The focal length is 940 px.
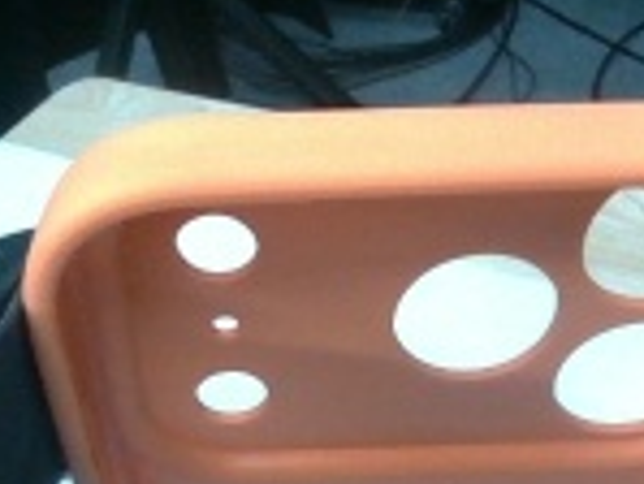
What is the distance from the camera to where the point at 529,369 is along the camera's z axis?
89mm

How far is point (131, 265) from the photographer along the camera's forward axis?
0.277 feet

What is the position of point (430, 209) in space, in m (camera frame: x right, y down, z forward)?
(0.009, -0.003, 0.081)

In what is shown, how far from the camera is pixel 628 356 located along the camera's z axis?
1.165 ft

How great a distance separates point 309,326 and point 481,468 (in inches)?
0.92

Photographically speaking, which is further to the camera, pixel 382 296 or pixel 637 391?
pixel 637 391

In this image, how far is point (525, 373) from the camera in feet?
0.29

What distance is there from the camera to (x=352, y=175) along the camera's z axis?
0.07m

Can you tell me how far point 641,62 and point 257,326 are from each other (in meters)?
1.58

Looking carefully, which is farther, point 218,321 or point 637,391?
point 637,391

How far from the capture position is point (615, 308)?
0.09 m

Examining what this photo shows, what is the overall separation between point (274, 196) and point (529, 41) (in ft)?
5.44

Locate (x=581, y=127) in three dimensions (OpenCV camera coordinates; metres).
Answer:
(0.020, -0.009, 0.073)

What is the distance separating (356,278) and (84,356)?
0.082ft

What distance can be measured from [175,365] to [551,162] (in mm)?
41

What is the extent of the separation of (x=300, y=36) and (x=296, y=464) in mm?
1616

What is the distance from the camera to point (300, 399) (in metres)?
0.09

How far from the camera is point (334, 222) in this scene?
0.08m

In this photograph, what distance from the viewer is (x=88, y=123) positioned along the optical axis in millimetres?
581

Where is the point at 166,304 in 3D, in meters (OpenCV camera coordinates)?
(-0.014, 0.006, 0.086)
